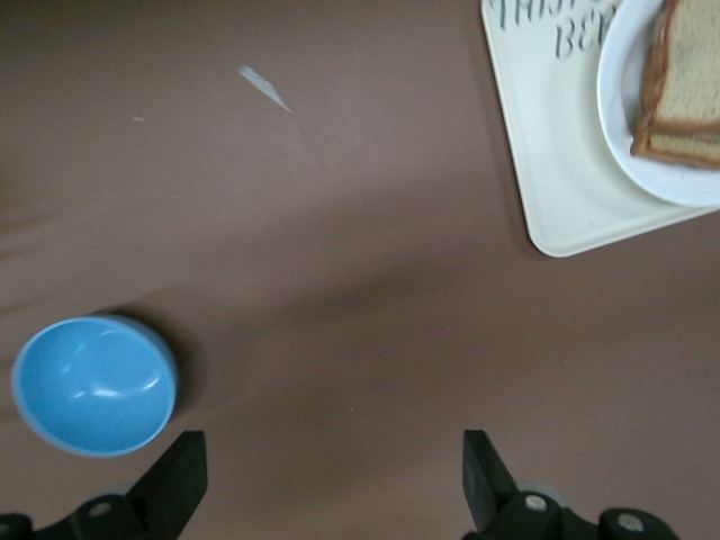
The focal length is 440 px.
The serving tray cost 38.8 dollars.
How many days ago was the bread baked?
Can't tell from the photo

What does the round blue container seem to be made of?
Glossy plastic or glazed ceramic

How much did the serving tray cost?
The serving tray cost 38.8 dollars.

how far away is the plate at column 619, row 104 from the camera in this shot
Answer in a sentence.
The plate at column 619, row 104 sits about 41 cm away.

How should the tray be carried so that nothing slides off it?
Keep it level, using both hands

